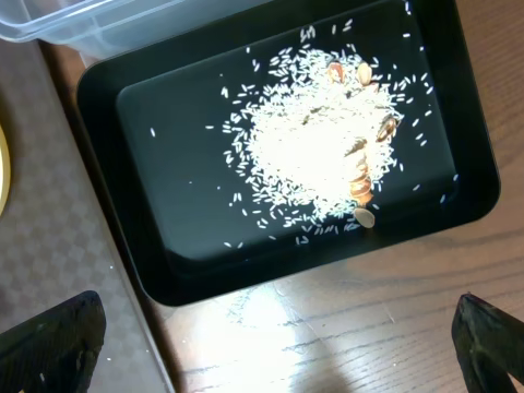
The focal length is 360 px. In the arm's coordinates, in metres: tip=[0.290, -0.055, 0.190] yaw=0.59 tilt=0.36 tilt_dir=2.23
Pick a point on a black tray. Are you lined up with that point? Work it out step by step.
Black tray: at (152, 88)
Spot straight below the gripper: (281, 219)
Gap right in the picture ≈ -0.106 m
Gap up in the picture ≈ 0.106 m
Picture right, in the arm's axes = (cos(yaw), sin(yaw)) = (cos(0.59), sin(0.59)) = (0.831, 0.556)
Picture up, in the arm's axes = (-sin(yaw), cos(yaw)) = (-0.556, 0.831)
Move = gap right * picture right + gap up * picture up = -0.106 * (0.831, 0.556) + 0.106 * (-0.556, 0.831) = (-0.147, 0.029) m
Target = tip + move = (0.290, -0.055) + (-0.147, 0.029) = (0.143, -0.026) m
Distance to move = sqrt((-0.147)^2 + 0.029^2) = 0.150 m
Lined up (within 0.02 m)? 0.150 >= 0.02, so no
